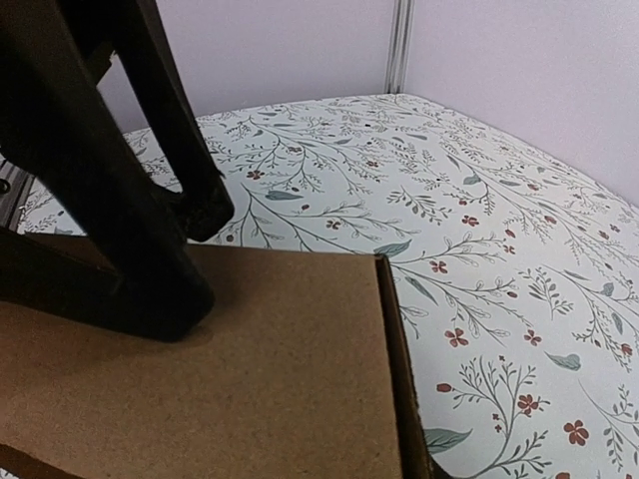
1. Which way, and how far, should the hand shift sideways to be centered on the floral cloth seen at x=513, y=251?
159 millimeters right
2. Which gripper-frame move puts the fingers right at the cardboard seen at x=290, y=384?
7 millimeters left, 42 millimeters up, 25 millimeters back
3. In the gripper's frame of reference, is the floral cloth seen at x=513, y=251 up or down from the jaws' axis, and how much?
29 millimeters down
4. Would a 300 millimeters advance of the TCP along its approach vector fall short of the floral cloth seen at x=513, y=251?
no
